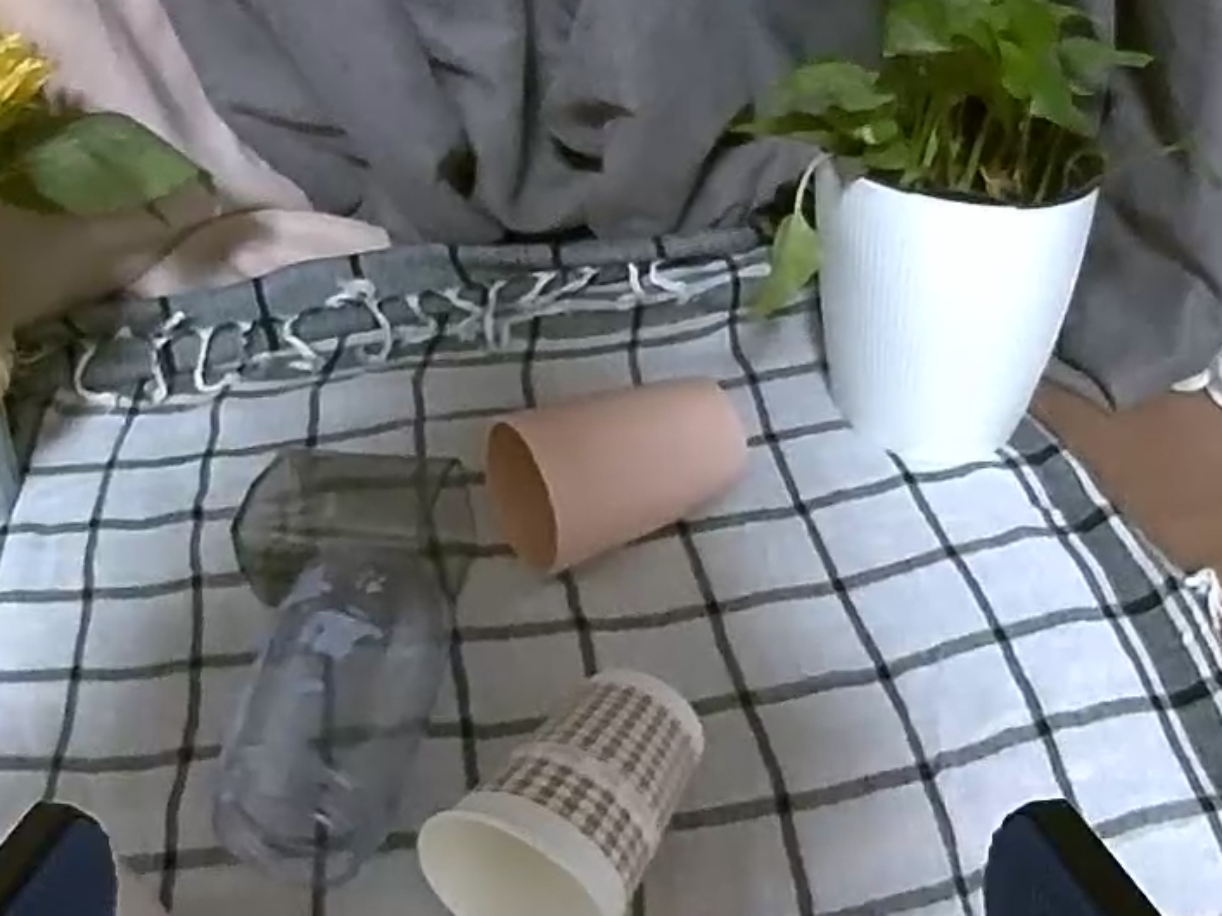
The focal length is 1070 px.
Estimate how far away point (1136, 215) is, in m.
0.512
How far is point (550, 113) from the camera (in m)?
0.589
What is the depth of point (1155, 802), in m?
0.361
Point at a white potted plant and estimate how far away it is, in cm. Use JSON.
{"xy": [949, 286], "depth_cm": 45.0}
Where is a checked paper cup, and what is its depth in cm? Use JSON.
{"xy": [569, 837], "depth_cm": 31.2}
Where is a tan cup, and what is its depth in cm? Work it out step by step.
Position in the image: (614, 469)
Opposite edges: (492, 508), (743, 424)
Apparent span = sqrt((743 - 492)^2 + (508 - 424)^2) = 265 px
True span ≈ 12.4 cm
Distance = focal length * true span / apparent span = 1070 * 12.4 / 265 = 50.1 cm
